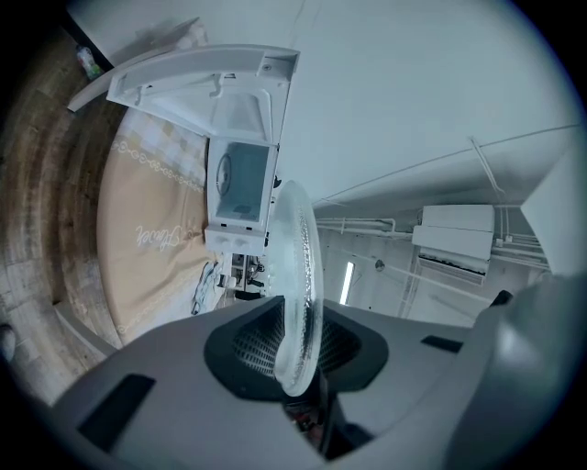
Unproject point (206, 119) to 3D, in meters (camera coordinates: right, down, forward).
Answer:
(-0.179, -0.233, 0.209)

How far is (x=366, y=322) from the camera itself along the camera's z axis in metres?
0.06

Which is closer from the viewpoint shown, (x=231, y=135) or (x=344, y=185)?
(x=231, y=135)

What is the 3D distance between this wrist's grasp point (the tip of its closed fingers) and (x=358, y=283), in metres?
3.94

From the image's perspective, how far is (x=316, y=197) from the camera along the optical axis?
287.6 centimetres

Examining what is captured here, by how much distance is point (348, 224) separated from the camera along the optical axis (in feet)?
10.09

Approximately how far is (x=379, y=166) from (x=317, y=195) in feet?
5.44

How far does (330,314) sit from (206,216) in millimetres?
570

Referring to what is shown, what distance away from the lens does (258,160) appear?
25.02 inches

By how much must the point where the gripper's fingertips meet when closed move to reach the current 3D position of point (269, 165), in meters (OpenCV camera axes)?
(-0.089, -0.274, 0.315)

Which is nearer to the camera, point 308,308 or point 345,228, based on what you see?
point 308,308

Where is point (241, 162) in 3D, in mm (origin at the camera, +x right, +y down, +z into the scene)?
(-261, -352, 629)

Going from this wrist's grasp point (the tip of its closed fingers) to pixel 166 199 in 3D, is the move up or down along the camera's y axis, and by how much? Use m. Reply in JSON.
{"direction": "up", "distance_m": 0.131}

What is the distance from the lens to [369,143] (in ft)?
2.70

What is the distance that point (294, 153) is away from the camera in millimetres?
1204

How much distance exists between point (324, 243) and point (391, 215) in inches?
130.17

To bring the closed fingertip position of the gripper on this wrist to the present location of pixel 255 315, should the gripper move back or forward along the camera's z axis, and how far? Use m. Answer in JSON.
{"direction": "back", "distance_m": 0.036}

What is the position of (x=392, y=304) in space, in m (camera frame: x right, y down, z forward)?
(1.980, 1.442, 2.268)

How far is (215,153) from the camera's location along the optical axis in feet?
1.25

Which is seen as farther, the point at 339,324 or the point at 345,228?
the point at 345,228

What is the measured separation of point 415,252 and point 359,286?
6.174ft

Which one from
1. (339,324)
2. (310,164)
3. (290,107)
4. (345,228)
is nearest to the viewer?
(339,324)

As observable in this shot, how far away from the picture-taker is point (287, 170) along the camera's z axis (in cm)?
163.8

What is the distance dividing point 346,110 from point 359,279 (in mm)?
3723

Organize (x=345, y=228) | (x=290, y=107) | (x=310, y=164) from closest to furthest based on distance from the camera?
1. (x=290, y=107)
2. (x=310, y=164)
3. (x=345, y=228)

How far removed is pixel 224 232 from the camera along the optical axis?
0.49 m

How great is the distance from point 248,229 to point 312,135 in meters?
0.84
